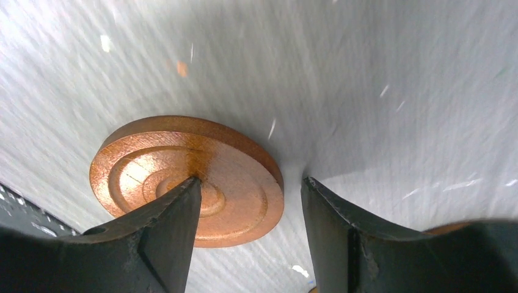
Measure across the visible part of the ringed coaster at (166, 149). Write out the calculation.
Real size ≈ 10.3 cm
Edge pixels: (101, 145), (281, 212)
Size in pixels = √((281 - 101)² + (212 - 145)²) = 192 px
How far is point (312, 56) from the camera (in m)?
0.10
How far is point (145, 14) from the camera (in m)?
0.09
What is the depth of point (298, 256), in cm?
21.8
